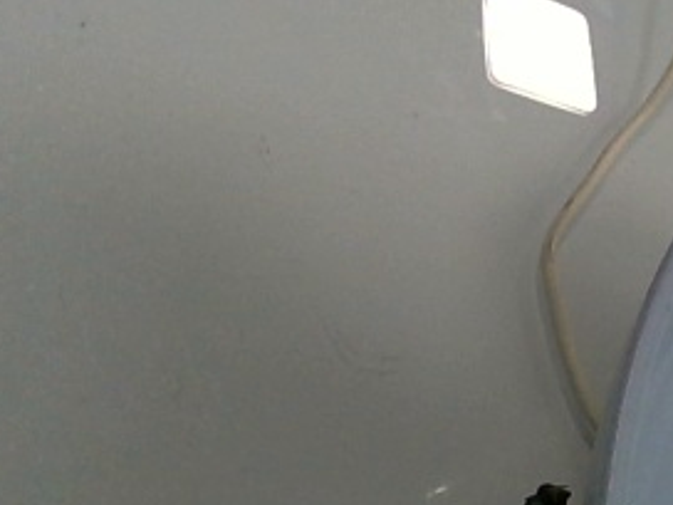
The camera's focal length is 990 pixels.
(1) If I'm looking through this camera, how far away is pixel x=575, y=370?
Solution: 45.4cm.
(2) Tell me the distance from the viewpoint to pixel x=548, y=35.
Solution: 56.5cm.
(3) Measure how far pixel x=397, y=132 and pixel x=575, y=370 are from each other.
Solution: 14.2cm.
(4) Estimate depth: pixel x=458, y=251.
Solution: 46.1cm.
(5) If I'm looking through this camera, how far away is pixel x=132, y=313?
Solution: 38.0cm.
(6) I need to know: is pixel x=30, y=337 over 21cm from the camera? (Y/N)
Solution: Y.
